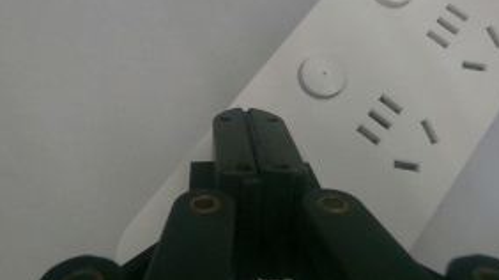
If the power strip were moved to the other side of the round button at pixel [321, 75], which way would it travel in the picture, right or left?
left

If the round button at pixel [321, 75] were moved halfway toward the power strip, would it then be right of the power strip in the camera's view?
no

